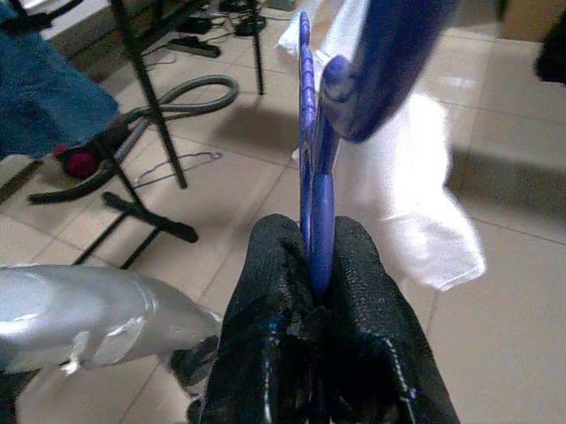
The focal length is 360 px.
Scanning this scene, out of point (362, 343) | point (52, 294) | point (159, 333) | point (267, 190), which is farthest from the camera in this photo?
point (267, 190)

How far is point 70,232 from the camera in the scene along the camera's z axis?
43.47 inches

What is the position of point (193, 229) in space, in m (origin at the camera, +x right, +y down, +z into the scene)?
(-0.241, 0.054, 1.000)

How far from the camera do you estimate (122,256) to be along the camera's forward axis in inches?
39.60

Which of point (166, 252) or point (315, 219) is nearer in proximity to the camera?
point (315, 219)

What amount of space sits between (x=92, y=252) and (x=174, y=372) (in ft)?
2.26

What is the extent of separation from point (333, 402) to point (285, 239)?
0.03 m

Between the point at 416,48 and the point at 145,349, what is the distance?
412 millimetres

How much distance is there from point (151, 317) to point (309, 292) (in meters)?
0.36

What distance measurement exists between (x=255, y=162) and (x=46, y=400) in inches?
32.33

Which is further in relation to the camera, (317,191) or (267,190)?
(267,190)

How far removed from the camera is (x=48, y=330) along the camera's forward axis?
0.953 ft

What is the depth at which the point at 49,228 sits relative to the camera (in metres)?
1.13

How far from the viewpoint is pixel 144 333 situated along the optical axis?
375 mm

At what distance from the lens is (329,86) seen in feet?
0.21

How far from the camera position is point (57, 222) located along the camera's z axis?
114.5 cm

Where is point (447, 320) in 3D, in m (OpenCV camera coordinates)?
(0.382, 0.252, 0.815)

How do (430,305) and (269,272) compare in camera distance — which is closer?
(269,272)

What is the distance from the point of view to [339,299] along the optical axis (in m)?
0.06

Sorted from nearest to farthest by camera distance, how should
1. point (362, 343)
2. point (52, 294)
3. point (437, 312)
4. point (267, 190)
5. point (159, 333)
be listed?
point (362, 343) → point (52, 294) → point (159, 333) → point (437, 312) → point (267, 190)

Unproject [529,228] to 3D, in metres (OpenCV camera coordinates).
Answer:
(0.653, 0.048, 0.931)

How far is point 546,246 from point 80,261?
1.24m

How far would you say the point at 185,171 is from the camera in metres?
1.19
